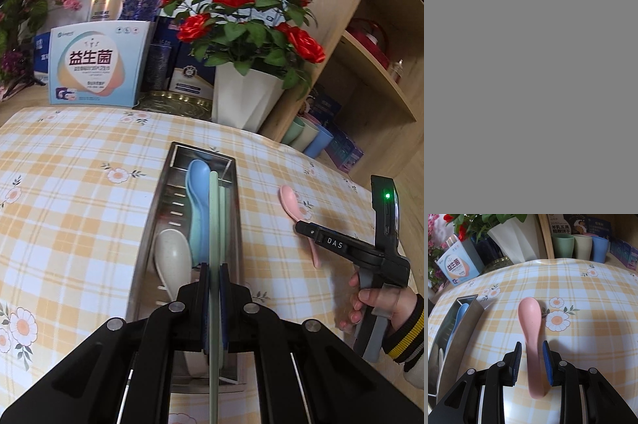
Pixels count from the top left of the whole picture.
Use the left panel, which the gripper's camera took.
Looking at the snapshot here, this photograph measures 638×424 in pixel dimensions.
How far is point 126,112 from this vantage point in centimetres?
36.8

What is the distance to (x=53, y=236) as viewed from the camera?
0.17m

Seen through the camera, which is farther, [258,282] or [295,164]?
[295,164]

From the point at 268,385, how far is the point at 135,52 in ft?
1.77

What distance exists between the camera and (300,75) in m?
0.28

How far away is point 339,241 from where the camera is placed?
0.605ft

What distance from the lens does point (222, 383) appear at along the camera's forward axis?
119 millimetres

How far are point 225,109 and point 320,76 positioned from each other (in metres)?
0.52

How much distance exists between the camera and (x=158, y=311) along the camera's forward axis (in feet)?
0.24

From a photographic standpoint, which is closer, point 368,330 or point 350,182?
point 368,330

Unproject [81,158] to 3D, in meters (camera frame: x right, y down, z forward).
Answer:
(-0.199, -0.084, 0.253)

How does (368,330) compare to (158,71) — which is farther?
(158,71)

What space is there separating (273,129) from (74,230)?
17.92 inches

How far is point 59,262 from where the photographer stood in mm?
159

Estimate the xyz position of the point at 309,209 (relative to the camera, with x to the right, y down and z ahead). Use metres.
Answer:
(0.185, -0.004, 0.349)

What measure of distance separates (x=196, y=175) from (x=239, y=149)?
0.17 meters

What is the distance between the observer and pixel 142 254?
0.16 m
